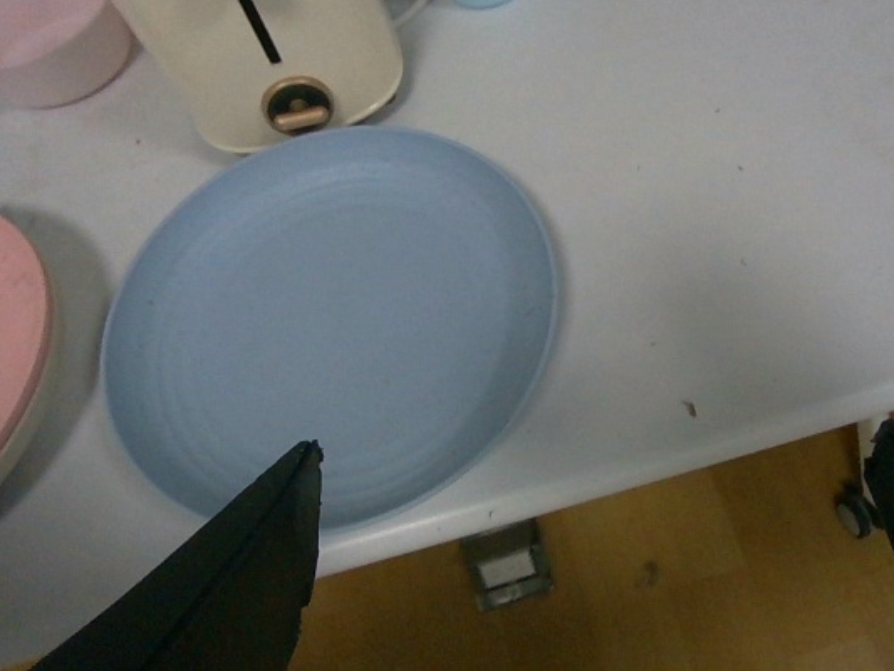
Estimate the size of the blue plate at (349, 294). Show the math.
Physical span ≈ 22.1 cm
Edges: (167, 492), (493, 166)
Span in pixels = √((493 − 167)² + (492 − 166)²) = 461 px
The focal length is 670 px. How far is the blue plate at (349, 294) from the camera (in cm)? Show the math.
Depth = focal length × physical span / span in pixels = 670 × 22.1 / 461 = 32.1 cm
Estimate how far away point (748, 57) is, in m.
0.430
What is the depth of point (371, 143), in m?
0.380
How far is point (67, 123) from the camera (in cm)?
44.7
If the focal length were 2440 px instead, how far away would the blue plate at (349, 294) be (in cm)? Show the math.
Depth = focal length × physical span / span in pixels = 2440 × 22.1 / 461 = 117.0 cm
